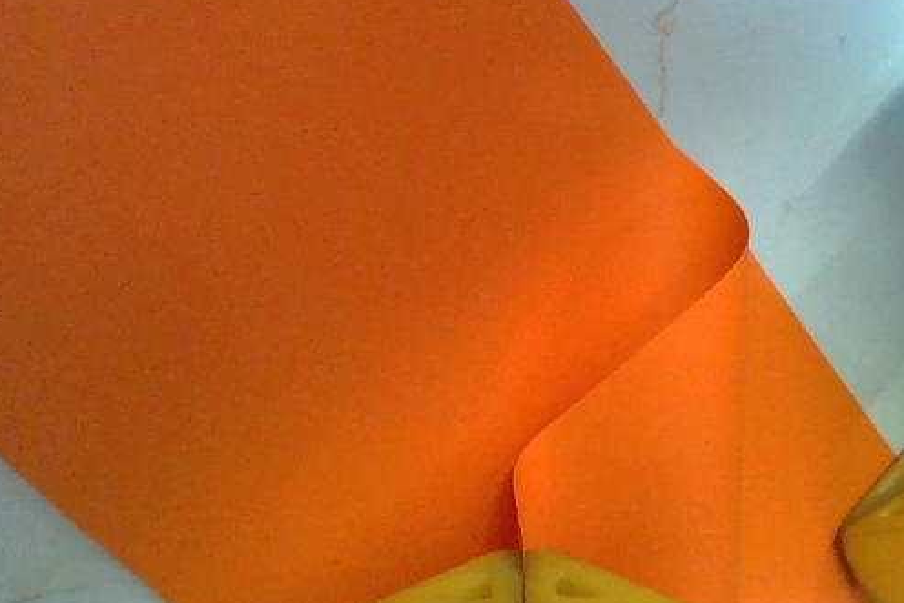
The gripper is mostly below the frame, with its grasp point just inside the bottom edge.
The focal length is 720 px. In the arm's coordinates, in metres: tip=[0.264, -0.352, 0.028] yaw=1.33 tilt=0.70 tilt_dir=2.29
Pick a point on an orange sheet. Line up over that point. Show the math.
Orange sheet: at (307, 206)
Where the gripper would land: (493, 572)
Offset right in the image ≈ -0.028 m
Offset up in the image ≈ 0.050 m
Image right, in the arm's axes = (cos(yaw), sin(yaw)) = (cos(1.33), sin(1.33)) = (0.238, 0.971)
Image up, in the arm's axes = (-sin(yaw), cos(yaw)) = (-0.971, 0.238)
Move = offset right × image right + offset up × image up = -0.028 × (0.238, 0.971) + 0.050 × (-0.971, 0.238) = (-0.055, -0.015) m
Target = tip + move = (0.264, -0.352) + (-0.055, -0.015) = (0.209, -0.367) m
Distance to move = √((-0.055)² + (-0.015)²) = 0.057 m
Lined up to begin with (within 0.02 m)? 0.057 ≥ 0.02, so no
